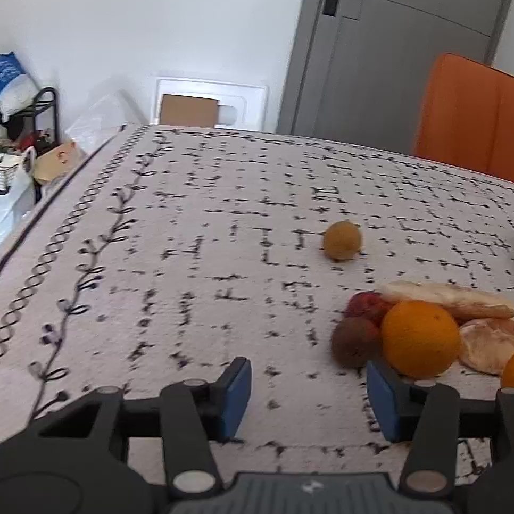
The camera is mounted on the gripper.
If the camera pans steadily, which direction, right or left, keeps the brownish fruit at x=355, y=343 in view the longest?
right
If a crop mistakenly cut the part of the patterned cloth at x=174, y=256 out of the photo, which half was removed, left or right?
left
